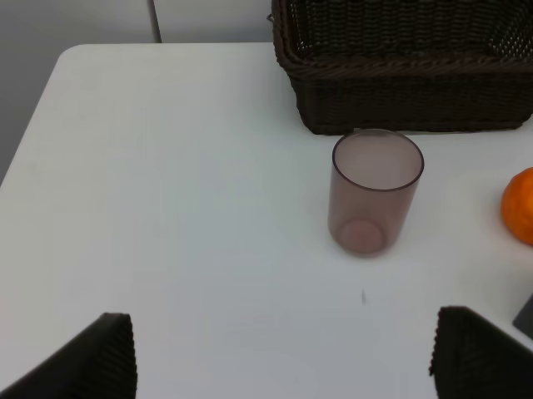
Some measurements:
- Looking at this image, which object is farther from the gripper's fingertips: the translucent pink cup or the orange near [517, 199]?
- The orange
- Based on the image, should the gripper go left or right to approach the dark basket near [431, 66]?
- Right
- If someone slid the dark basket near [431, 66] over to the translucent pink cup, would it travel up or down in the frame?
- Down
